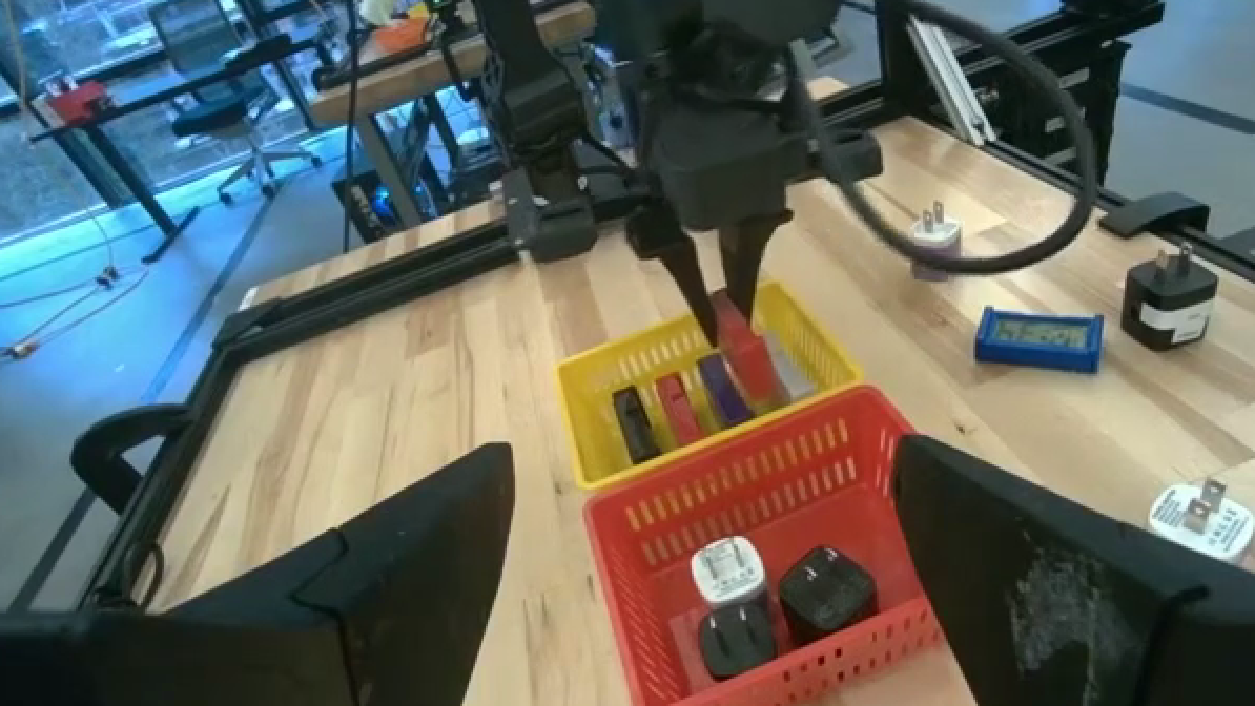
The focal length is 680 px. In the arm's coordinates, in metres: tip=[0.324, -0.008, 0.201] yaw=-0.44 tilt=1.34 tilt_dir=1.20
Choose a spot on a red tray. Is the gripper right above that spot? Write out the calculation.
Red tray: at (814, 454)
Going straight down, the gripper lands: below the image
Error right in the image ~ 0.021 m
Error up in the image ~ 0.169 m
Image right, in the arm's axes = (cos(yaw), sin(yaw)) = (cos(-0.44), sin(-0.44)) = (0.905, -0.426)
Image up, in the arm's axes = (-sin(yaw), cos(yaw)) = (0.426, 0.905)
Move = error right * image right + error up * image up = 0.021 * (0.905, -0.426) + 0.169 * (0.426, 0.905) = (0.091, 0.144) m
New position = tip + move = (0.324, -0.008) + (0.091, 0.144) = (0.415, 0.136) m
Distance to move = sqrt(0.091**2 + 0.144**2) = 0.170 m
Lined up (within 0.02 m)? 0.170 >= 0.02, so no
